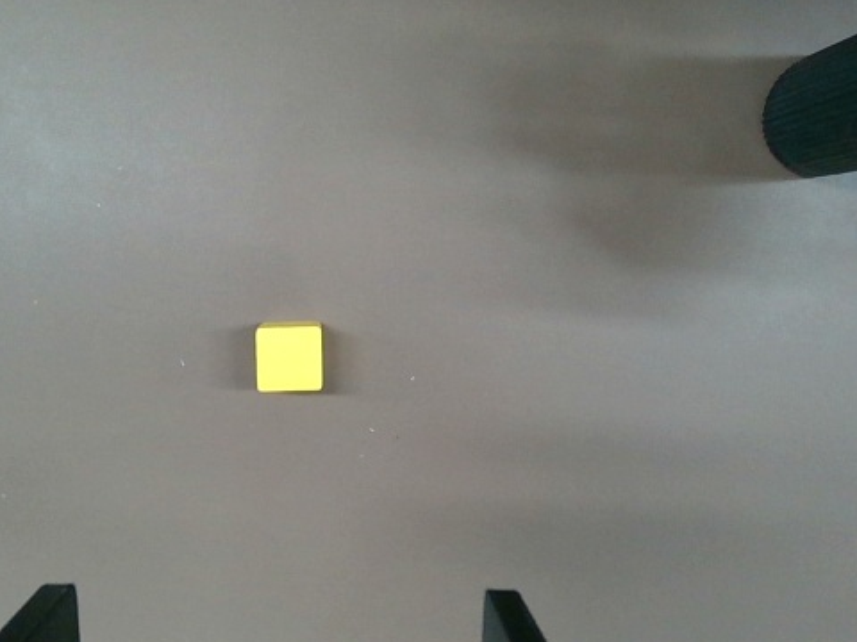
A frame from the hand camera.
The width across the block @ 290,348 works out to 5.0 cm.
